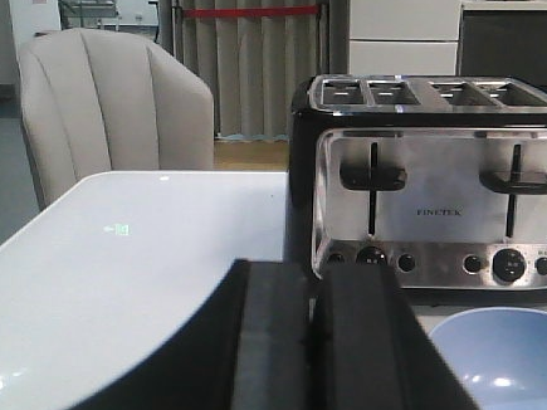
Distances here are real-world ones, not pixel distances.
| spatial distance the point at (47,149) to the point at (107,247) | 28.8 in |
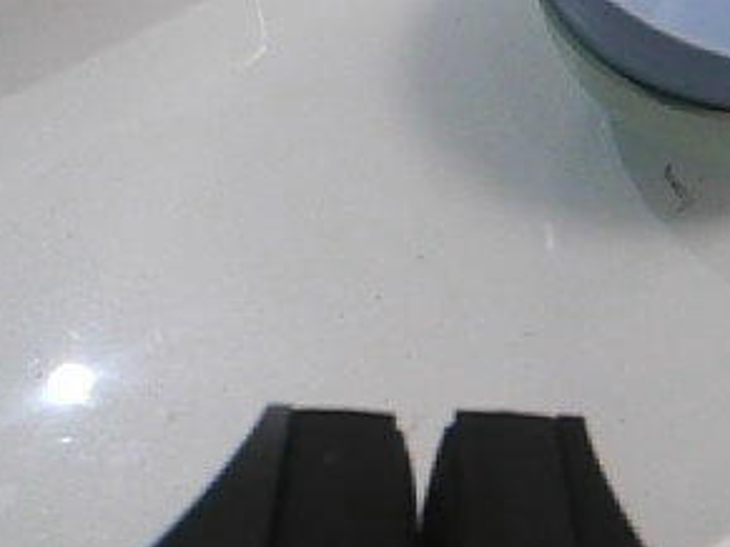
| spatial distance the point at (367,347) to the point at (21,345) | 4.2 in |
